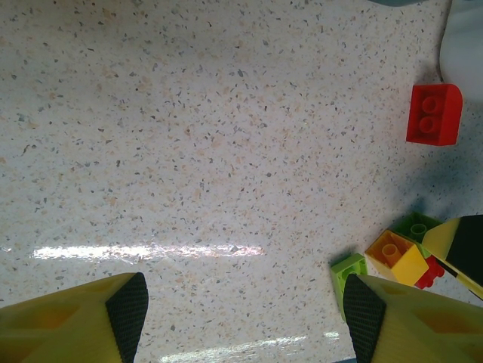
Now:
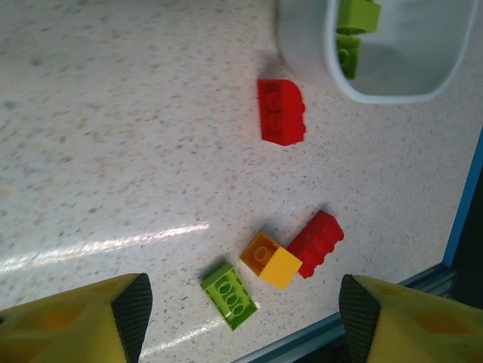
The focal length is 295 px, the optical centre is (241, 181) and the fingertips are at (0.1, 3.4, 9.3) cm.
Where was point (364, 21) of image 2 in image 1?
out of view
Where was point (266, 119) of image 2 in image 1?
[417, 121]
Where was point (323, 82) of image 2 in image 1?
out of view
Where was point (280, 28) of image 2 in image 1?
[443, 42]
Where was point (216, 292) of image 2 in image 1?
[342, 280]
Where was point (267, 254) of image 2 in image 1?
[397, 252]
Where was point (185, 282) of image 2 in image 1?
[317, 263]
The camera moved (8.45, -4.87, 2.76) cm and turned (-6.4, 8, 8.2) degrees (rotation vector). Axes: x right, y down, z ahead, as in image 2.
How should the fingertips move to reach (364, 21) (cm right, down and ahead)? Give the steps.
Match in image 1: out of view, so can't triangulate
Estimated depth ≈ 21.8 cm
Right of the camera = (x - centre x) * depth / focal length = (364 - 241) * 21.8 / 295 = 9.1 cm
Down from the camera = (y - centre y) * depth / focal length = (21 - 181) * 21.8 / 295 = -11.8 cm
From the fingertips = (right, down, depth) - fingertips = (9.1, -11.8, 21.8) - (0.1, 3.4, 9.3) = (9.0, -15.2, 12.5) cm
Is that point where the fingertips would close? no
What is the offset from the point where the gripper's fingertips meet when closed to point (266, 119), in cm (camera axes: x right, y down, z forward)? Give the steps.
Match in image 1: (417, 121)
Lens distortion: small
Corrected for the turn = (417, 121) rotated by (6.4, -8, -8.2) degrees = (358, 70)
Disparity in x = 358 - 266 = 92 px
Pixels from centre = 358 - 241 = 117 px
Depth = (focal length * move right - pixels from centre * move ahead) / disparity = (295 * 8.45 - 117 * 2.76) / 92 = (2492.75 - 322.92) / 92 = 2169.83 / 92 = 23.6 cm
Right of the camera = (x - centre x) * depth / focal length = (266 - 241) * 23.6 / 295 = 2.0 cm
Down from the camera = (y - centre y) * depth / focal length = (119 - 181) * 23.6 / 295 = -5.0 cm
From the fingertips = (right, down, depth) - fingertips = (2.0, -5.0, 23.6) - (0.1, 3.4, 9.3) = (1.9, -8.4, 14.3) cm
Is that point where the fingertips would close? no
